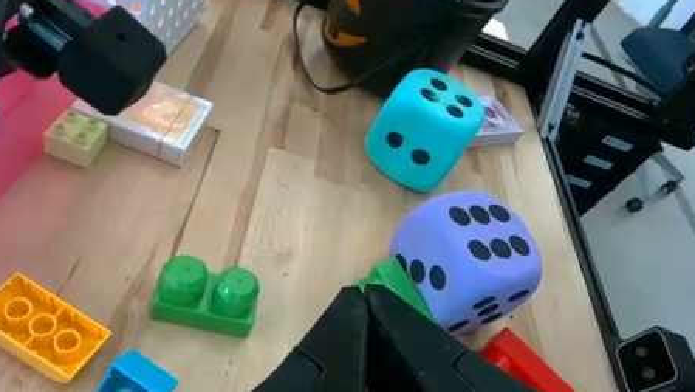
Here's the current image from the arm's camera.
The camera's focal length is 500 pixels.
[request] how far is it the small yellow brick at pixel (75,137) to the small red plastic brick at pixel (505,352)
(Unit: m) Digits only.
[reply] 0.341
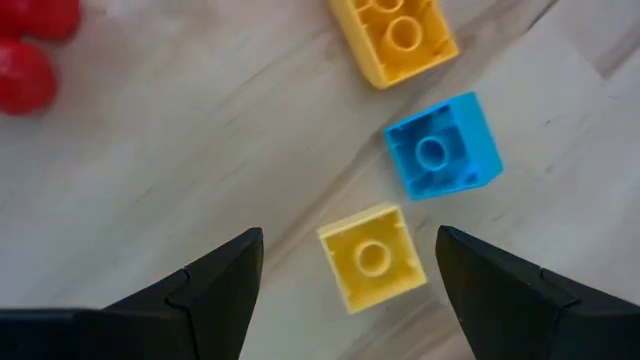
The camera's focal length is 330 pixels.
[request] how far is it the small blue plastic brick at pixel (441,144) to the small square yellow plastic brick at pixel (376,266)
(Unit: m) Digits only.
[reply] 0.052
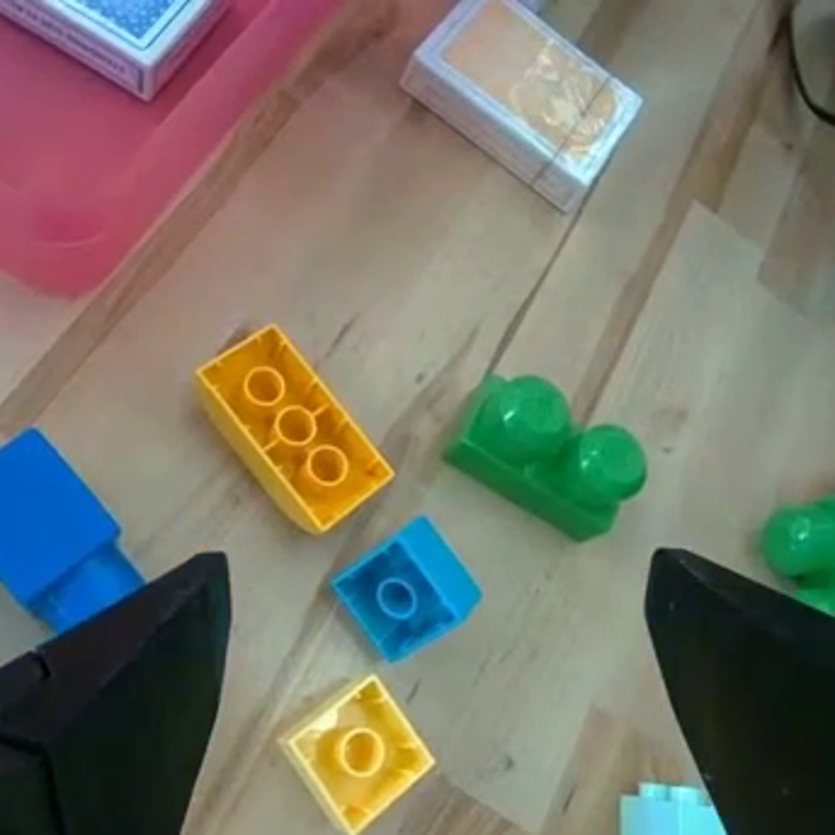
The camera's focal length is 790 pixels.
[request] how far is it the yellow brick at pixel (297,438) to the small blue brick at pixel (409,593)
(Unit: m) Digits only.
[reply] 0.061
